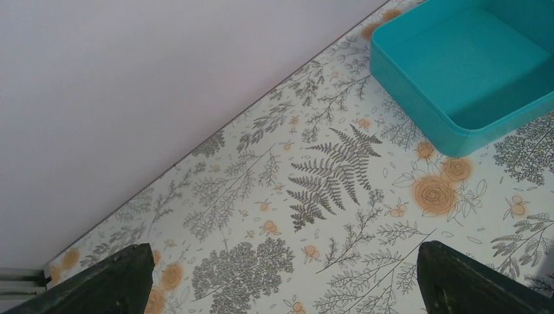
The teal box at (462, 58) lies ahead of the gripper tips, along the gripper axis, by 326 millimeters.
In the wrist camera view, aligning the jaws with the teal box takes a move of 241 millimeters to the right and 32 millimeters up.
